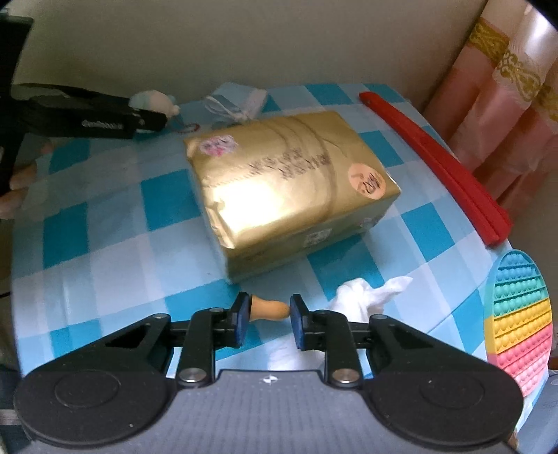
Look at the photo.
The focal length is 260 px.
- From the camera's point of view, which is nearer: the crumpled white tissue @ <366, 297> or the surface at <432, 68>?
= crumpled white tissue @ <366, 297>
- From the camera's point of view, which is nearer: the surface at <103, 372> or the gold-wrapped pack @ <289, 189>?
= surface at <103, 372>
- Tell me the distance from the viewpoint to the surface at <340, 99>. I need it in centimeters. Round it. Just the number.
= 32
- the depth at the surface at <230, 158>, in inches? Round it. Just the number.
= 6
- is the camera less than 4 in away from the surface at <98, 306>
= No
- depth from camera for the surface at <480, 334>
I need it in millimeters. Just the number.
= 198
